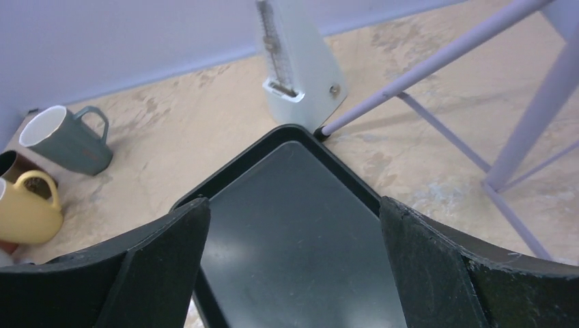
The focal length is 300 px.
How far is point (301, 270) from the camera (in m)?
0.344
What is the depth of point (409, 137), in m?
0.396
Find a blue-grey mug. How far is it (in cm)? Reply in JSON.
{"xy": [57, 136], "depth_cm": 45.0}
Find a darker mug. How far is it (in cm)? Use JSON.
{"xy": [17, 164], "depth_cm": 48.4}
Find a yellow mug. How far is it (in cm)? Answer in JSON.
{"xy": [31, 215], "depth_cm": 44.6}
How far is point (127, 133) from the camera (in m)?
0.581
